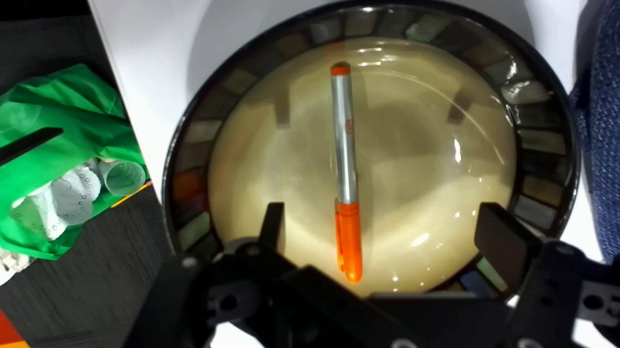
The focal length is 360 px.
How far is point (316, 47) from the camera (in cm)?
16.8
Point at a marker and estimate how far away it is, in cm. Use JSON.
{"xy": [344, 144], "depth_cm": 19.7}
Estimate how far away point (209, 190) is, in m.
0.18
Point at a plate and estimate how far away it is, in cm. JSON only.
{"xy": [537, 140], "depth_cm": 19.0}
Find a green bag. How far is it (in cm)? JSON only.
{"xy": [63, 111], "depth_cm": 72.0}
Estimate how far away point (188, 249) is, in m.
0.17
